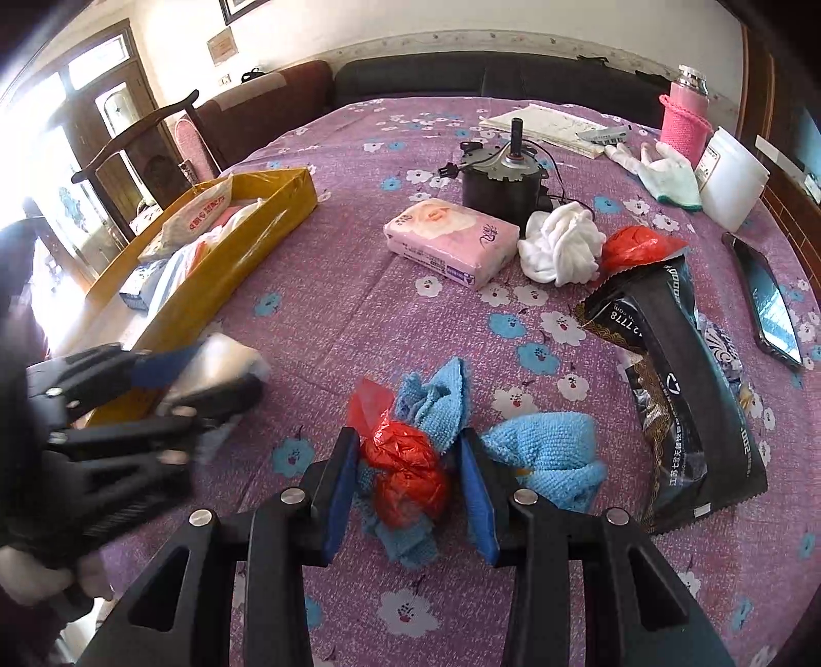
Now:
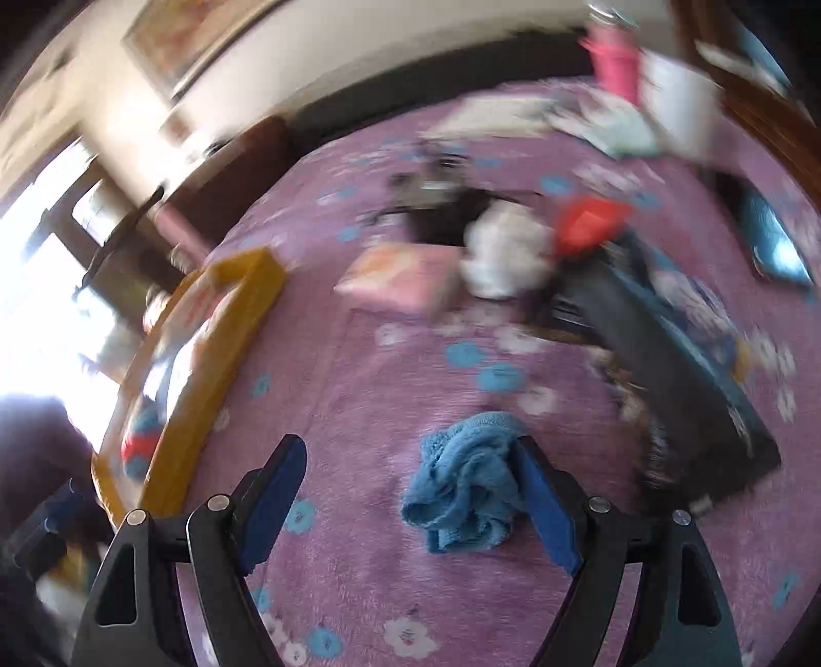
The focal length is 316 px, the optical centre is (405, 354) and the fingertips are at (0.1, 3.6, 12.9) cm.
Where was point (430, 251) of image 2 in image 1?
[491, 221]
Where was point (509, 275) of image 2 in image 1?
[571, 267]
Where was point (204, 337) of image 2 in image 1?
[213, 242]
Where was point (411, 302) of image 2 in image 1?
[465, 262]
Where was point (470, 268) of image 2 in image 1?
[530, 249]
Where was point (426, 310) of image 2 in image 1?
[477, 274]
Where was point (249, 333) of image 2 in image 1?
[262, 250]
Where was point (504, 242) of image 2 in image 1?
[574, 236]
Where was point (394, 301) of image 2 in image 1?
[447, 256]
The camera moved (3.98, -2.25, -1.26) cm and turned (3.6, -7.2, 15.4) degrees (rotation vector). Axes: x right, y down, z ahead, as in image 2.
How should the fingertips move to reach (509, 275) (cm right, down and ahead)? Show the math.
Match in image 1: (571, 267)
Lens distortion: too large to triangulate
Depth by eye ≈ 15.7 cm
Right of the camera ≈ 5.5 cm
Down from the camera ≈ -4.2 cm
From the fingertips = (right, down, depth) − fingertips = (5.5, -4.2, 15.7) − (0.1, 3.6, 12.9) = (5.4, -7.8, 2.8) cm
If I closed now, would that point be between the fingertips? no
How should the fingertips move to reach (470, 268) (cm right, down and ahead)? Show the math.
Match in image 1: (530, 249)
Lens distortion: too large to triangulate
Depth by eye ≈ 18.4 cm
Right of the camera ≈ 3.9 cm
Down from the camera ≈ -5.2 cm
From the fingertips = (right, down, depth) − fingertips = (3.9, -5.2, 18.4) − (0.1, 3.6, 12.9) = (3.8, -8.8, 5.5) cm
If I closed now, would that point be between the fingertips? no
